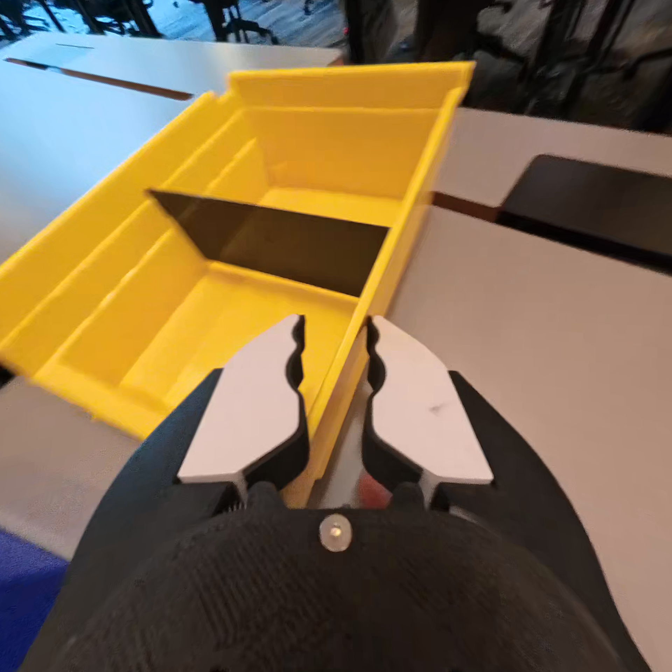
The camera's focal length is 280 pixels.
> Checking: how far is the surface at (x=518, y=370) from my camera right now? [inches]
~7.5 in.
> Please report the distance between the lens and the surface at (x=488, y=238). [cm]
~24.9 cm.
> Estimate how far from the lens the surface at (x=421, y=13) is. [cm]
~132.2 cm.
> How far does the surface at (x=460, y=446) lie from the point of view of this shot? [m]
~0.069 m.
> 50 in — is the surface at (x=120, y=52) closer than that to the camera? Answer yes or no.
Yes.
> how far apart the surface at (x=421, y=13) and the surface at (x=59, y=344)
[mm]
~1985 mm.
